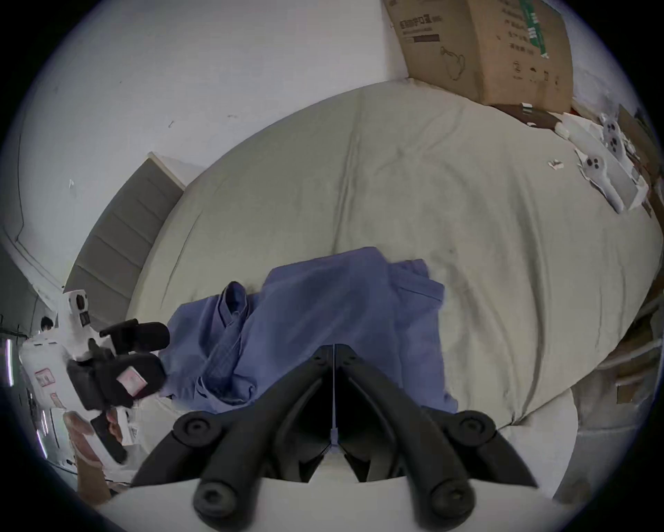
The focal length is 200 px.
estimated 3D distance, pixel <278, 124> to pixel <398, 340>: 99 centimetres.
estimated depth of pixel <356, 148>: 35 centimetres.
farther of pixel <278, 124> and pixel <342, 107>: Pixel <278, 124>.
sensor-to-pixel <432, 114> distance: 33 centimetres.
